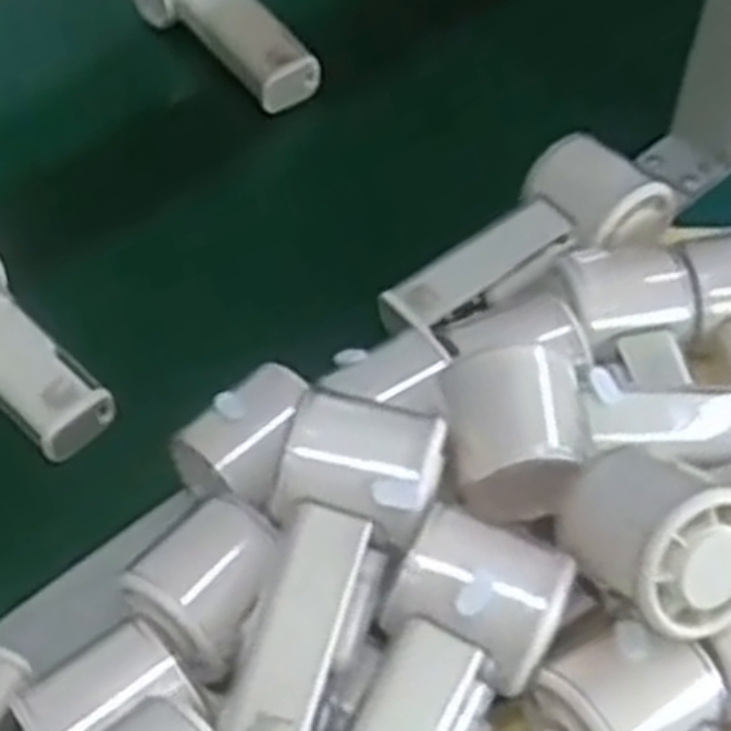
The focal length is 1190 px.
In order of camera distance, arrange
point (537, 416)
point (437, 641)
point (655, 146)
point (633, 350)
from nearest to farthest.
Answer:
1. point (437, 641)
2. point (537, 416)
3. point (633, 350)
4. point (655, 146)

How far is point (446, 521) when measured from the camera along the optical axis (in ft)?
1.45

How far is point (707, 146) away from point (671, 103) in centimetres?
3.2

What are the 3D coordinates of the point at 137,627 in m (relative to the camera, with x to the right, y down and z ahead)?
(-0.086, 0.099, 0.440)

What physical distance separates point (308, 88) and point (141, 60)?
0.21 meters

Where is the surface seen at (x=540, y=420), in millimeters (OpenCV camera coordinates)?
(68, 22, 467)

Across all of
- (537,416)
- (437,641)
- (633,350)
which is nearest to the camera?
(437,641)

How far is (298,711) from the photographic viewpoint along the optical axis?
1.344ft

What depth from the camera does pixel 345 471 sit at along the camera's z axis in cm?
44.2

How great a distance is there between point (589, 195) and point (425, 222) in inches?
8.30

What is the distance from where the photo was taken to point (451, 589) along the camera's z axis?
41.7 cm

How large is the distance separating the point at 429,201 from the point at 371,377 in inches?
12.04

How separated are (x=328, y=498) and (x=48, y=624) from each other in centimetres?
16.2

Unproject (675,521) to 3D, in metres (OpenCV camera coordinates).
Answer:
(0.108, 0.055, 0.417)

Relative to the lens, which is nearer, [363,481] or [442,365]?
[363,481]

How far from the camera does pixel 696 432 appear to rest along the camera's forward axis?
480 millimetres

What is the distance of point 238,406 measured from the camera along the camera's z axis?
1.653 ft

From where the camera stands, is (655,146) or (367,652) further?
(655,146)

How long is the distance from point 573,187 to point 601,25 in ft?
0.50

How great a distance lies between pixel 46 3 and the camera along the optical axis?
2.993 feet

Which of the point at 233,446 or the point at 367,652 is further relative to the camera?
the point at 233,446

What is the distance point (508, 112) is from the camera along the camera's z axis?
0.77m

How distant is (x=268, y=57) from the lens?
28.00 inches
